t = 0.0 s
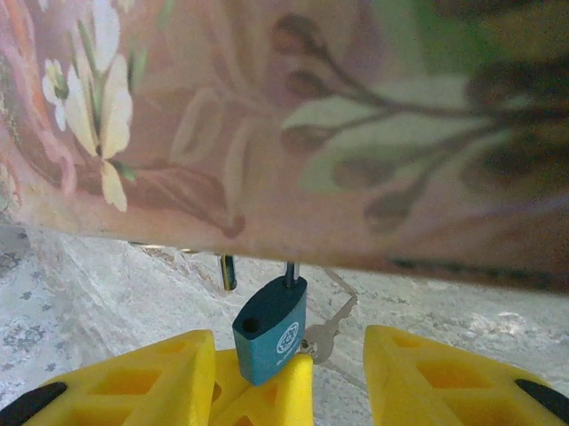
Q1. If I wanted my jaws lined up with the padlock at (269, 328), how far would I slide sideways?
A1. 0.5 centimetres to the left

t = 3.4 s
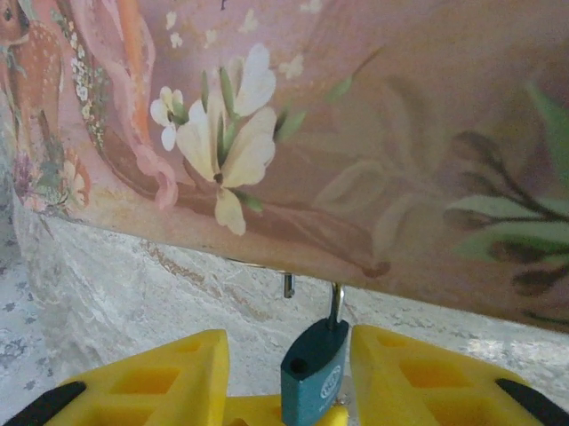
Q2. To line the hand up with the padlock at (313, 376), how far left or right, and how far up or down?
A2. 0.6 centimetres to the right, 0.4 centimetres down

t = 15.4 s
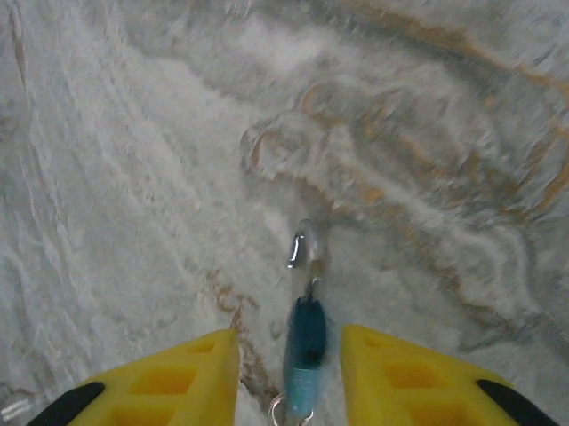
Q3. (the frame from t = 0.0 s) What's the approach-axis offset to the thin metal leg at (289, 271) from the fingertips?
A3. 1.2 centimetres

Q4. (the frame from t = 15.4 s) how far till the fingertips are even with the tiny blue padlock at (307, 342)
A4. 0.9 centimetres

